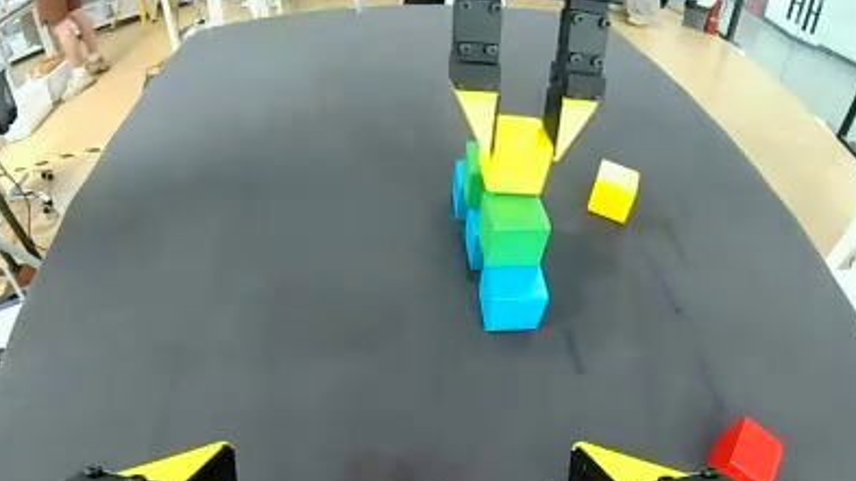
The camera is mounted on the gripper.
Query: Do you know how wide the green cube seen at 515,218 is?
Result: 3.4 cm
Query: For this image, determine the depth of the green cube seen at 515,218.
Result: 22.6 cm
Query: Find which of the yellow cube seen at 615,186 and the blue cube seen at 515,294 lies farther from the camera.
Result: The yellow cube
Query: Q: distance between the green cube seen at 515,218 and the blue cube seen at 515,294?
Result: 3.9 cm
